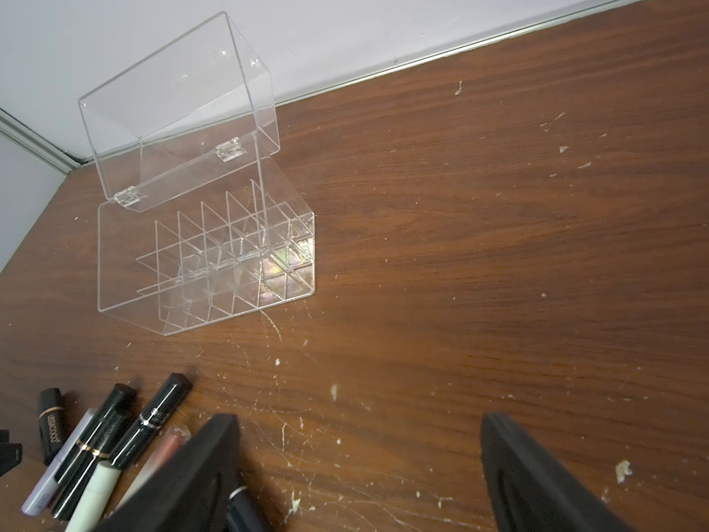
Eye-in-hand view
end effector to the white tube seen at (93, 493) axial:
8.4cm
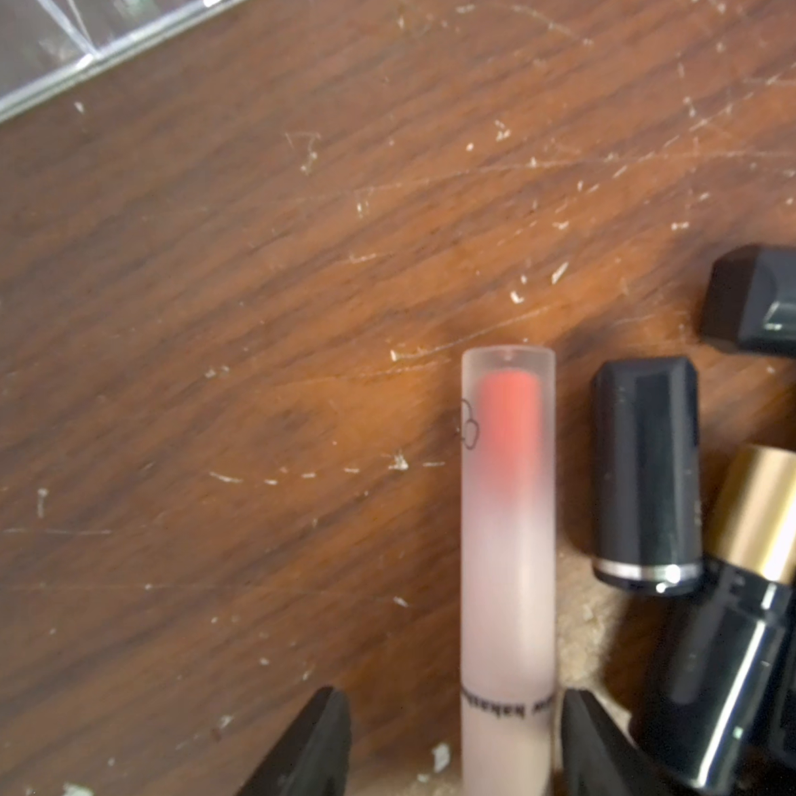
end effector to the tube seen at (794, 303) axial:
2.5cm
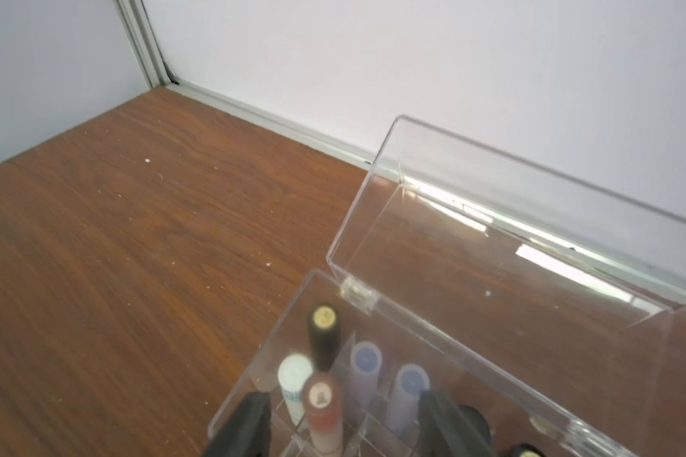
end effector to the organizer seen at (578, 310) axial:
17.0cm
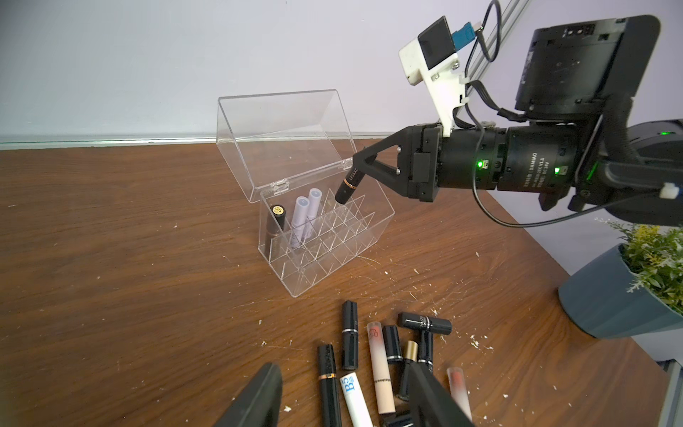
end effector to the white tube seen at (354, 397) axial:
8.9cm
